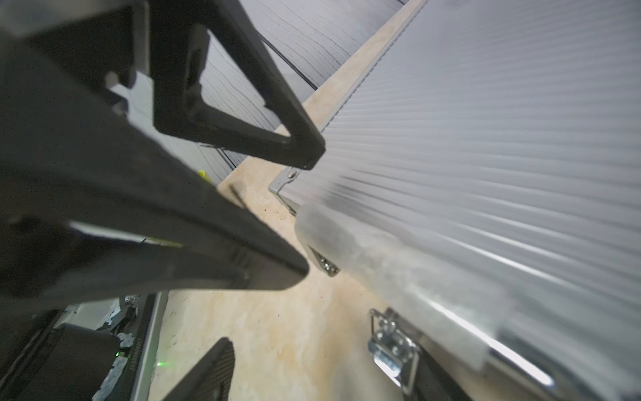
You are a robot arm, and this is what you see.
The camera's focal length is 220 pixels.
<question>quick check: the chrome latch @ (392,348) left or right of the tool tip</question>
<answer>right</answer>
